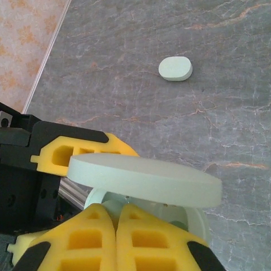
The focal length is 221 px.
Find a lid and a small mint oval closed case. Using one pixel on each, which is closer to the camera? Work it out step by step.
Lid: at (143, 181), depth ≈ 6.8 cm
Small mint oval closed case: at (175, 69), depth ≈ 39.4 cm
Compare the depths: 6.8 < 39.4
Answer: lid
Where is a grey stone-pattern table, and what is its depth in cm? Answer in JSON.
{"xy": [239, 113], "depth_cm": 35.3}
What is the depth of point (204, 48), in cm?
39.9
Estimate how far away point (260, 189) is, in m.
0.32
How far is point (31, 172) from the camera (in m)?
0.14
